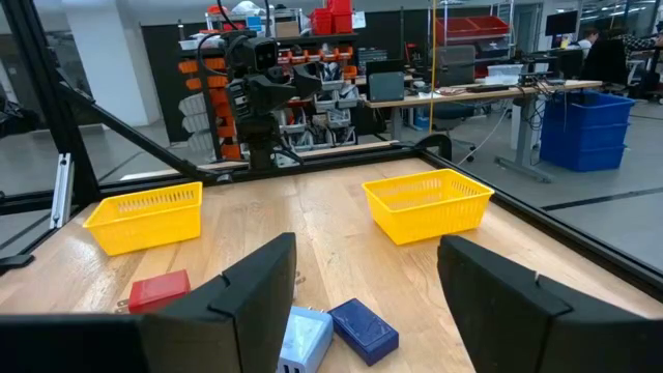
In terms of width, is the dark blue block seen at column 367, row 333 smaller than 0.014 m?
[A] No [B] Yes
A

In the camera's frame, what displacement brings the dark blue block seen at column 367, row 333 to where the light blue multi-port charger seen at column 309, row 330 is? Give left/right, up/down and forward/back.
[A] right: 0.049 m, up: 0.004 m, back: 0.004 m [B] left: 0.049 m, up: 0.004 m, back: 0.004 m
B

